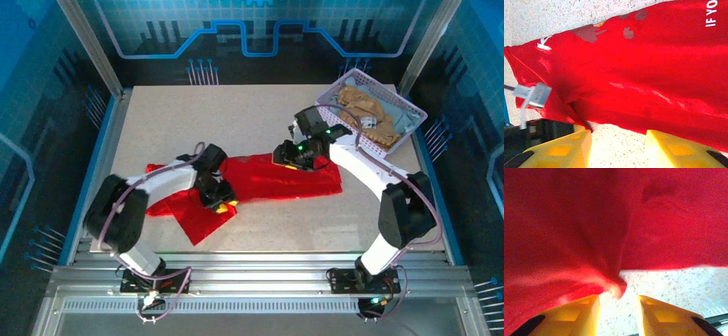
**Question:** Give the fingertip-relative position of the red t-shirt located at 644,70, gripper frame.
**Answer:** Right 3.8 cm; up 0.5 cm; forward 11.9 cm

